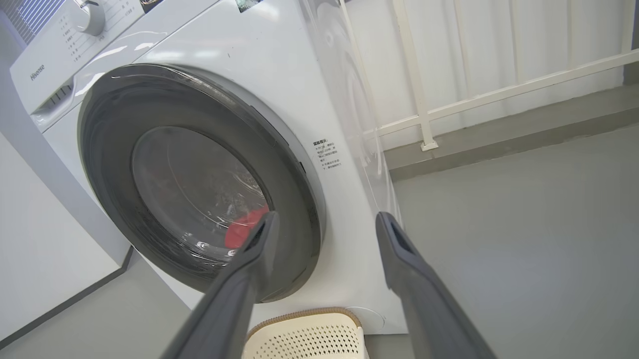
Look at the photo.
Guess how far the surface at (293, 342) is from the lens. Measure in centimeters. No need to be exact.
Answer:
55 cm
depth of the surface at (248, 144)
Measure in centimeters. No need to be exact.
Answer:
33 cm
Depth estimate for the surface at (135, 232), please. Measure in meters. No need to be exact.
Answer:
0.50 m
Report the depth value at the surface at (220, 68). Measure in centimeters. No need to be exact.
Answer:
33 cm
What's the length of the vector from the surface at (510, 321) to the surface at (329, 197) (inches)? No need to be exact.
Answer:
18 in
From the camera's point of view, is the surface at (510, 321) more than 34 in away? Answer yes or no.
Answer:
no
